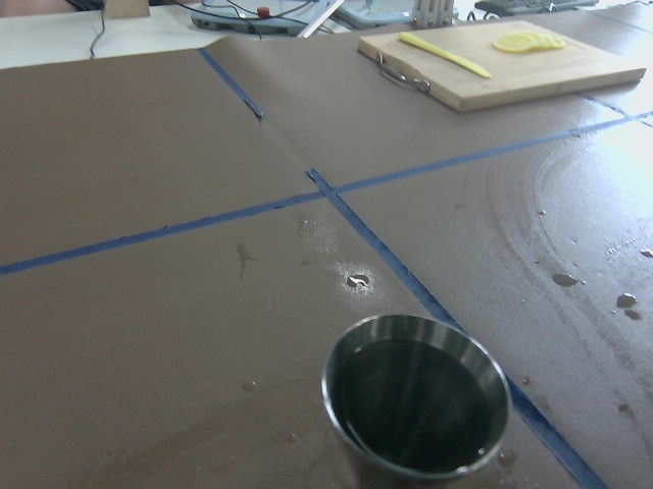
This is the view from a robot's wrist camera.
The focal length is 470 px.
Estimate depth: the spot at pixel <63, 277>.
308 millimetres.
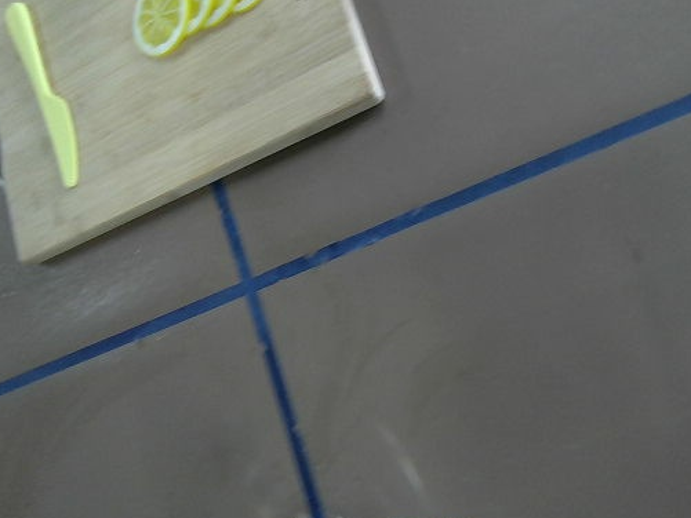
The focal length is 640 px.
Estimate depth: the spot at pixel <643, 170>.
354 millimetres.
